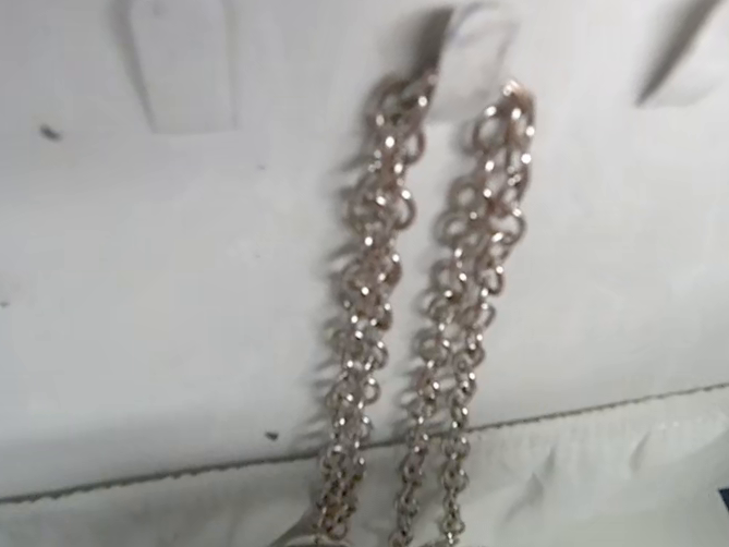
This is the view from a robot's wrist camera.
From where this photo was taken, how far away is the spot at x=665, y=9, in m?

0.075 m.

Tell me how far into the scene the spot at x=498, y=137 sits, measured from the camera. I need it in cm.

8.4 cm.

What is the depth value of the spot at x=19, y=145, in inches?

3.0 in.

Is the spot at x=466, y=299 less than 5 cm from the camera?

No.

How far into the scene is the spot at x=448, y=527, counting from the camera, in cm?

15.9 cm.

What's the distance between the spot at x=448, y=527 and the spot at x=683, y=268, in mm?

77 mm.

